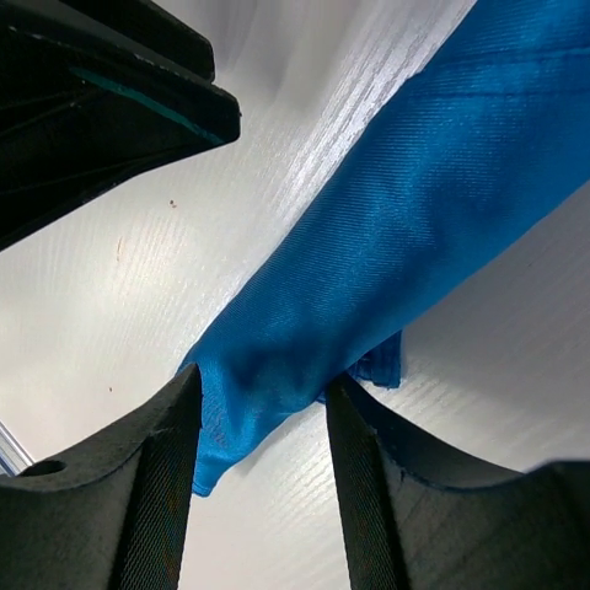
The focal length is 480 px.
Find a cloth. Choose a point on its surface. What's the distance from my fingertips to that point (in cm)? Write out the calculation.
Where the fingertips would meet: pixel (261, 363), depth: about 14.9 cm
Cloth: pixel (538, 91), depth: about 8.1 cm
Ahead = object depth - fingertip depth = 8.1 - 14.9 = -6.8 cm
Right of the fingertips: about 4.8 cm
Down from the fingertips: about -5.6 cm
Distance = sqrt(ahead^2 + right^2 + down^2) = sqrt((-6.8)^2 + 4.8^2 + (-5.6)^2) = 10.0 cm
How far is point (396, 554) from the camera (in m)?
0.067
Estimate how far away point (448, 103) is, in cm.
9.1
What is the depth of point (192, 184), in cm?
16.5
